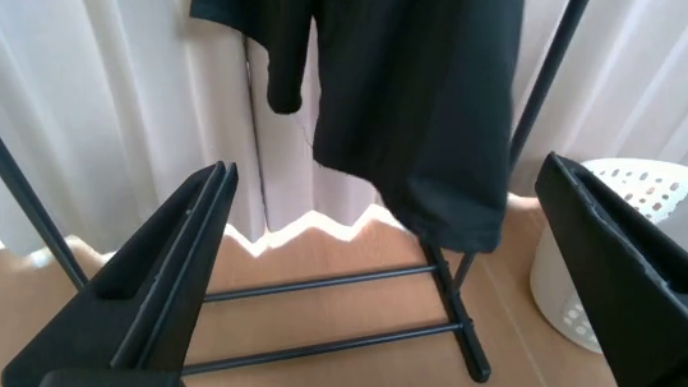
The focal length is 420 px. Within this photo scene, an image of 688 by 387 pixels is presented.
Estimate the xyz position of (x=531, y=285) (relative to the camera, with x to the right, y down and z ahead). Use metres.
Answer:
(0.478, 0.234, 1.045)

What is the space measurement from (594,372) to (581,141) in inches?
23.17

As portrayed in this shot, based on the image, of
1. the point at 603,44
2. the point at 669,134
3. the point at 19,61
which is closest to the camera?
the point at 19,61

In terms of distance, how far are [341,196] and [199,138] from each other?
0.377m

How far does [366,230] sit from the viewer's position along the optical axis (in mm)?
1199

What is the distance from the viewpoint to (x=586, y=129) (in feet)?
3.581

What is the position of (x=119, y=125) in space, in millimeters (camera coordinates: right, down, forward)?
(-457, -139, 860)

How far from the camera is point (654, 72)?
0.976m

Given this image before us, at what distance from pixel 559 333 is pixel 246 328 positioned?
2.413 feet

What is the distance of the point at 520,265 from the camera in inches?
44.32

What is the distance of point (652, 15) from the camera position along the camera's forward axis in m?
0.870

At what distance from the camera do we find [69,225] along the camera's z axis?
1042 mm

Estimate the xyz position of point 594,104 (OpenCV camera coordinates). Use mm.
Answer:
(634, -227, 1030)

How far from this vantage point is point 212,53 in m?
0.774

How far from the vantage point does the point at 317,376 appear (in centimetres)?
89.3

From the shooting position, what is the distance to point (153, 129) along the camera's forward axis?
0.851 meters

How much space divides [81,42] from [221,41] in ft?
0.785

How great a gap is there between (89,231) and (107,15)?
569 millimetres

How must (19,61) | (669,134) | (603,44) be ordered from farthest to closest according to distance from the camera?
(669,134)
(603,44)
(19,61)

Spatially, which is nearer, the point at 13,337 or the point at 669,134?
the point at 13,337

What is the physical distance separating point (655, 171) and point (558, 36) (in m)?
0.619

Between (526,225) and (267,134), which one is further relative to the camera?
(526,225)
